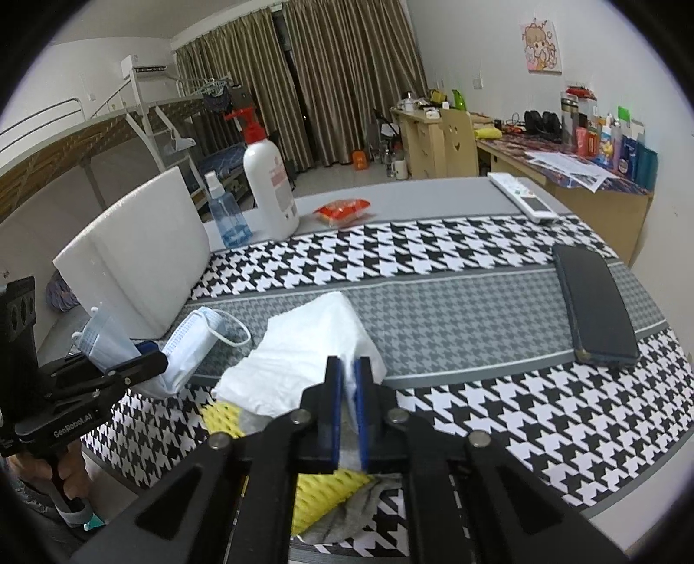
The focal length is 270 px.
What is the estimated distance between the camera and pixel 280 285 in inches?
11.52

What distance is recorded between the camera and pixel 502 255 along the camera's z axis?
0.849 ft

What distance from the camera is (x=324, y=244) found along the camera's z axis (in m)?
0.341

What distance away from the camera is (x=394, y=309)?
0.232 metres

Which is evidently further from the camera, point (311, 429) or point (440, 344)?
point (440, 344)

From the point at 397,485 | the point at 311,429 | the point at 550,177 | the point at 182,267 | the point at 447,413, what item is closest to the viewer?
the point at 311,429

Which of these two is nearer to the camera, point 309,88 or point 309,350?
point 309,350

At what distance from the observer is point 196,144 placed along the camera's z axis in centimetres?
300.6

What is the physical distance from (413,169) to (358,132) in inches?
53.26

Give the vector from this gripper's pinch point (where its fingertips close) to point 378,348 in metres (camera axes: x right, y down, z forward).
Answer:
(0.023, 0.005, 0.077)

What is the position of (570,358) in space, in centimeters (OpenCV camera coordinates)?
(17.8, 5.0, 15.2)

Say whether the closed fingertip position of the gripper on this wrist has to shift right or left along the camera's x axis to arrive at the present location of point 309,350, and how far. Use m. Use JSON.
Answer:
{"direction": "left", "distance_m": 0.022}

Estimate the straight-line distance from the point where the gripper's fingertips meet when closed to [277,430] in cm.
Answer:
6.5

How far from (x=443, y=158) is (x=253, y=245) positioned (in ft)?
5.196

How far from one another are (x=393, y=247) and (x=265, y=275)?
15.8 cm

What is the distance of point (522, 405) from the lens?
141 mm

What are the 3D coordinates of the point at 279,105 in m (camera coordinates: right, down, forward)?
(-0.937, -2.602, 2.868)

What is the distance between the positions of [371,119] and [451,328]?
3704 millimetres

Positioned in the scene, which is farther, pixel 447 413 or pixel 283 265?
pixel 283 265

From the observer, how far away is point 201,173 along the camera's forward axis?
2728mm

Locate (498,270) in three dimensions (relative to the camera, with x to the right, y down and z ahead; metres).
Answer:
(0.155, -0.025, 0.242)

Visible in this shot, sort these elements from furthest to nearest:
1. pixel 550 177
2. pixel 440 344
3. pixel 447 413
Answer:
pixel 550 177 → pixel 440 344 → pixel 447 413

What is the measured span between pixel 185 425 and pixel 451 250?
320mm

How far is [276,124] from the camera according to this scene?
305.3 centimetres

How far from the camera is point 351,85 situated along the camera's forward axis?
271.5 cm

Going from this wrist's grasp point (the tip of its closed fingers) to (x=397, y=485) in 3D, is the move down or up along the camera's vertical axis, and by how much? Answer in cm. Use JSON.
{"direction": "down", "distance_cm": 7.0}

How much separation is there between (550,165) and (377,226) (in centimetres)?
56.9
